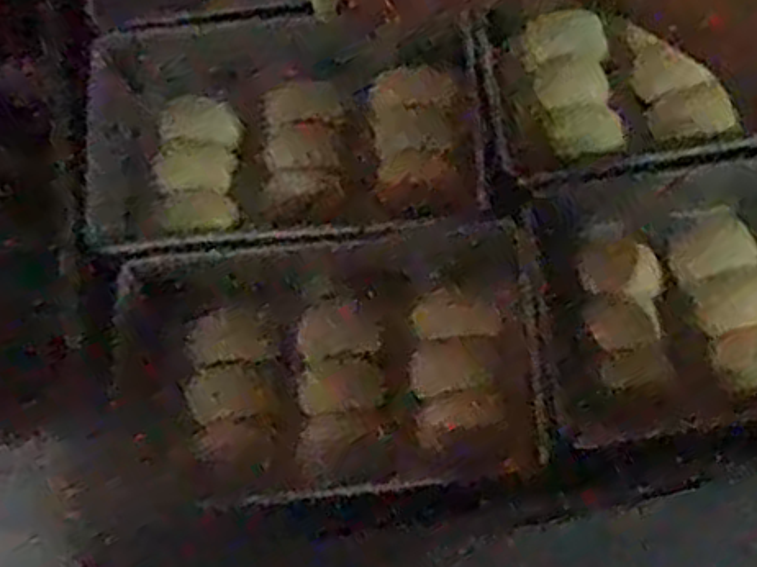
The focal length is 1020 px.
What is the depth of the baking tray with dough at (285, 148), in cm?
56.3
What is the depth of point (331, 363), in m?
0.50
